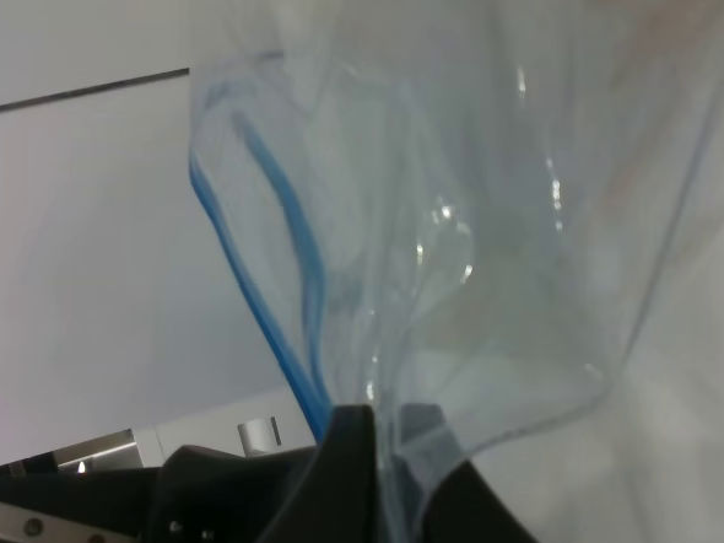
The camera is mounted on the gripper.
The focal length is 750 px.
At what distance from the camera does the spot at pixel (124, 526) appear, in centimetres? No need to be exact. Answer in JSON.
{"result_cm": 10}

At what distance from the camera does the spot at pixel (46, 506) appear, in centimetres? No need to be exact. Answer in JSON.
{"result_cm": 9}

At what distance from the camera does the spot at pixel (28, 539) appear, in centimetres? No need to be exact. Answer in JSON.
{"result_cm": 8}

